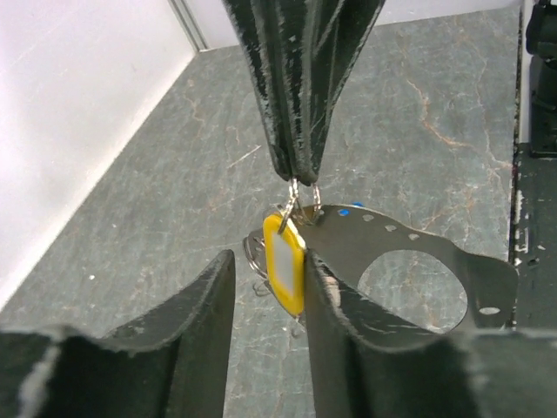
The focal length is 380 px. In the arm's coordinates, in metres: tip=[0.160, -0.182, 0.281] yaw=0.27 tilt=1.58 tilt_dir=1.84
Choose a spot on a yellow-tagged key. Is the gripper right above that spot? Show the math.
Yellow-tagged key: pixel (284, 246)
Going straight down, the gripper lands at: (268, 257)
Error right in the picture ≈ 0.009 m
Error up in the picture ≈ -0.001 m
Picture right, in the arm's axes = (cos(yaw), sin(yaw)) = (cos(0.27), sin(0.27)) = (0.964, 0.267)
Picture up, in the arm's axes = (-sin(yaw), cos(yaw)) = (-0.267, 0.964)
Move = error right × picture right + error up × picture up = 0.009 × (0.964, 0.267) + (-0.001) × (-0.267, 0.964) = (0.009, 0.001) m
New position = tip + move = (0.160, -0.182) + (0.009, 0.001) = (0.169, -0.181) m
Length of the move = √(0.009² + 0.001²) = 0.009 m
Lined up (within 0.02 m)? 0.009 < 0.02, so yes
